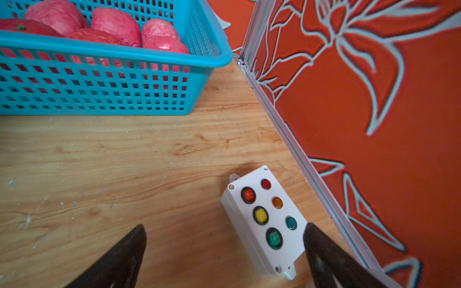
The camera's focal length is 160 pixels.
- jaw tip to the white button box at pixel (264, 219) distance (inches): 2.9
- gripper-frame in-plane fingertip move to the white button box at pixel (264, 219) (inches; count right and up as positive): 1.5, -1.8
